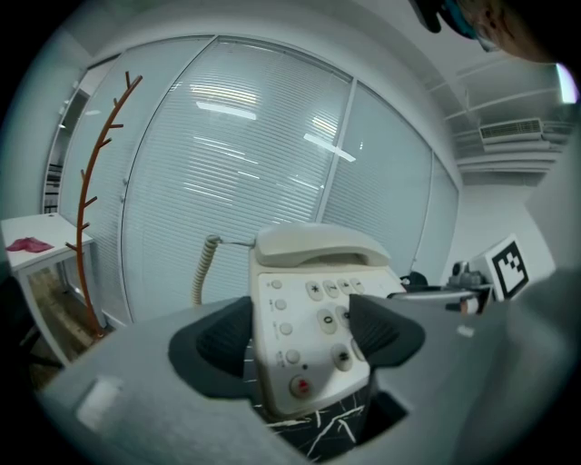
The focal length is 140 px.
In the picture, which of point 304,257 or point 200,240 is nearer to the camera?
point 304,257

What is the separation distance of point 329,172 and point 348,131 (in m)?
0.300

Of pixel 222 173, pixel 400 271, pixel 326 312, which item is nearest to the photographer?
pixel 326 312

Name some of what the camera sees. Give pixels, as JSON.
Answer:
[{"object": "reddish coat stand", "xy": [81, 227]}]

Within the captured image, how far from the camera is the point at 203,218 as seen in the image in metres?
0.564

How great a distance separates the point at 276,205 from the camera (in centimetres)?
65.0

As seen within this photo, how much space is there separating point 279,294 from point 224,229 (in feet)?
1.952

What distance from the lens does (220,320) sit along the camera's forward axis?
0.053m

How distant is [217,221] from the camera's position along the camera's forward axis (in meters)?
0.587

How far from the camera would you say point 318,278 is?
0.106 meters

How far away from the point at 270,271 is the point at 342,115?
0.942 m

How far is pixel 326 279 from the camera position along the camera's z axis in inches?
4.23

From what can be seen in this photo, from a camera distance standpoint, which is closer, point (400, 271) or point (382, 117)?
point (382, 117)

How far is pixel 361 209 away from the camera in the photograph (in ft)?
2.584

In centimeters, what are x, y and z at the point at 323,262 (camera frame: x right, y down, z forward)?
(2.7, 2.8, 11.7)

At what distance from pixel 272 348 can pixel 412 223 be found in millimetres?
1543

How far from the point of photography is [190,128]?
0.452 m

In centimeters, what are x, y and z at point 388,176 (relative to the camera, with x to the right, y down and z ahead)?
(67.8, -38.9, 83.3)
